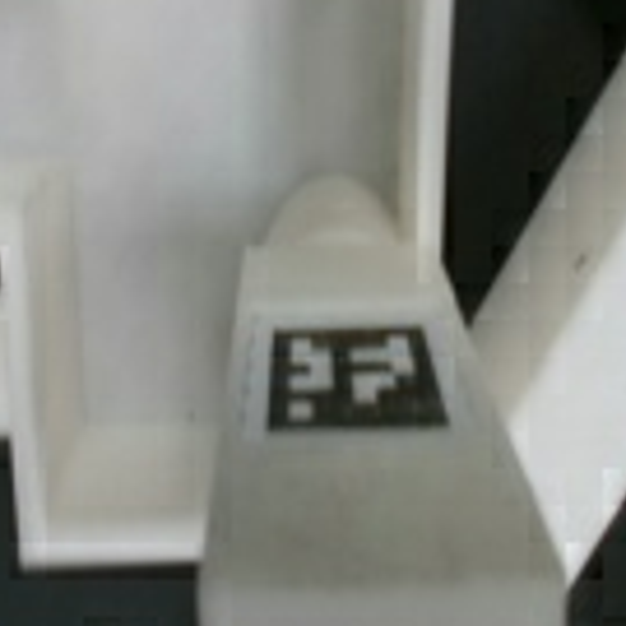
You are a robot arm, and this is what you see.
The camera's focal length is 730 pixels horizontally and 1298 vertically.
What's the distance between the spot at (x=118, y=178) and the spot at (x=619, y=373)?
A. 0.050 meters
B. 0.093 meters
B
When you look at this picture and think about how far things are from the camera, which would you say is nearer, the spot at (x=619, y=373) or the spot at (x=595, y=113)?
A. the spot at (x=595, y=113)
B. the spot at (x=619, y=373)
B
Looking at this photo, what's the depth of the spot at (x=118, y=178)?
A. 0.072 meters
B. 0.142 meters
B
please estimate depth for the spot at (x=512, y=6)
A. 0.203 meters
B. 0.141 meters
B
Give me the range from the camera to the spot at (x=76, y=169).
A. 0.142 meters
B. 0.092 meters
A
